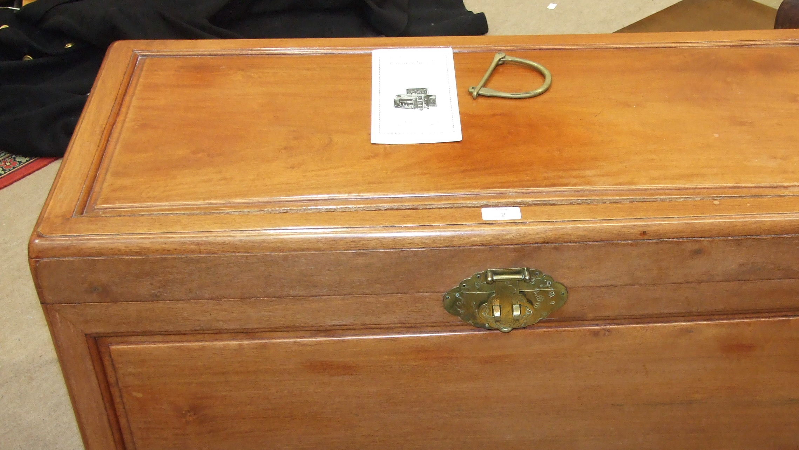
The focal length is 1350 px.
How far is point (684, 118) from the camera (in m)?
1.641
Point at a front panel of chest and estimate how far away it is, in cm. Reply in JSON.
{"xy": [489, 394], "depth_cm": 160.3}
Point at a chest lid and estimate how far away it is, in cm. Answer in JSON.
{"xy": [527, 154], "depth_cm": 157.6}
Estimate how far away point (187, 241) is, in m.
1.446
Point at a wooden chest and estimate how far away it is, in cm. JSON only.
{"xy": [368, 244], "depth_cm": 146.2}
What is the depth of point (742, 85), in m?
1.701
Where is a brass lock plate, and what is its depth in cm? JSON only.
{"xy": [505, 298], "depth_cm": 151.0}
